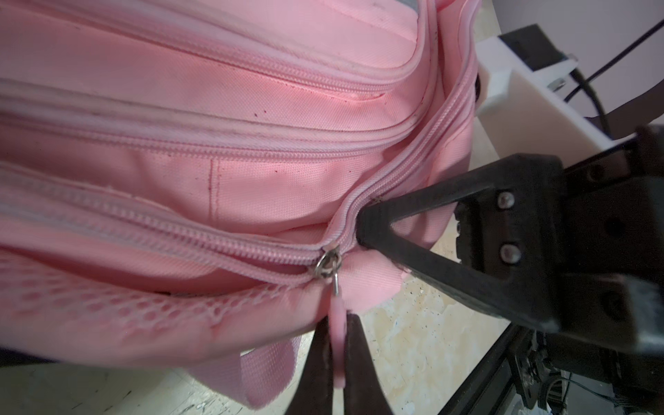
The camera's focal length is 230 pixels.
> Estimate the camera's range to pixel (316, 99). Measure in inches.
3.9
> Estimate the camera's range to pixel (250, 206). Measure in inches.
3.4
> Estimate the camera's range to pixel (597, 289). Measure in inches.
2.9
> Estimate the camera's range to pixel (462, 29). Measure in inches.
5.2
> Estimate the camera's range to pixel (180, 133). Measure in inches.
3.2
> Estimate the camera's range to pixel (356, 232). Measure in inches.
4.1
